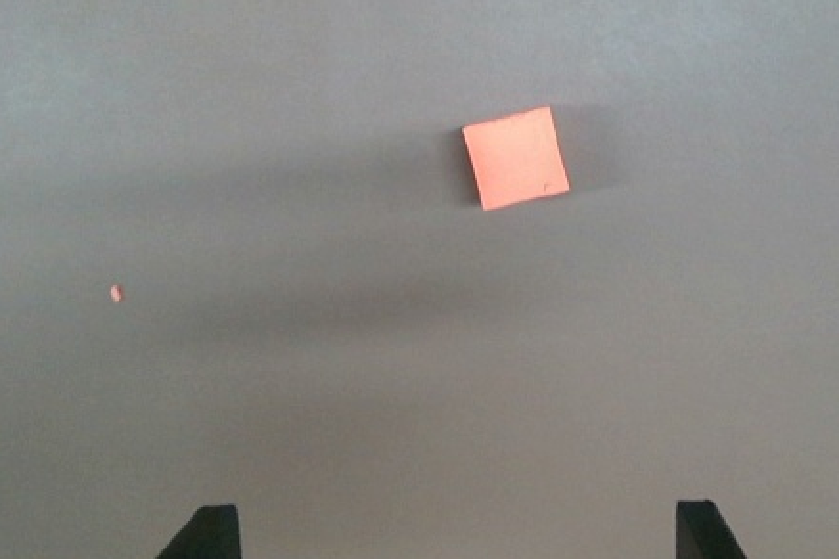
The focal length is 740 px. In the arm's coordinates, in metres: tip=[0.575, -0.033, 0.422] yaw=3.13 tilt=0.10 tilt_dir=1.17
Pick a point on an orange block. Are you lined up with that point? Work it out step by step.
Orange block: at (514, 150)
Where the gripper would land: (510, 206)
Gap right in the image ≈ 0.005 m
Gap up in the image ≈ 0.049 m
Image right, in the arm's axes = (cos(yaw), sin(yaw)) = (cos(3.13), sin(3.13)) = (-1.000, 0.012)
Image up, in the arm's axes = (-sin(yaw), cos(yaw)) = (-0.012, -1.000)
Move = gap right × image right + gap up × image up = 0.005 × (-1.000, 0.012) + 0.049 × (-0.012, -1.000) = (-0.006, -0.049) m
New position = tip + move = (0.575, -0.033) + (-0.006, -0.049) = (0.569, -0.082) m
Distance to move = √((-0.006)² + (-0.049)²) = 0.049 m
Lined up (within 0.02 m)? 0.049 ≥ 0.02, so no
